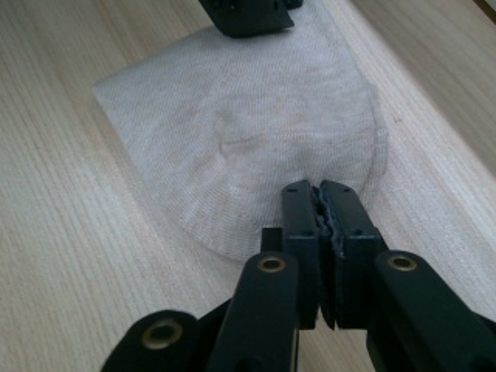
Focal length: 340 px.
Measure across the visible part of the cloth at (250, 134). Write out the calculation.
Real size ≈ 7.3 cm
Endpoints: (148, 188), (363, 77)
Apparent size = √((363 − 148)² + (188 − 77)²) = 242 px
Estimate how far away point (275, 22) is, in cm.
10.4
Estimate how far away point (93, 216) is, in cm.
11.8
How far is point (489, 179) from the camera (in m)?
0.123
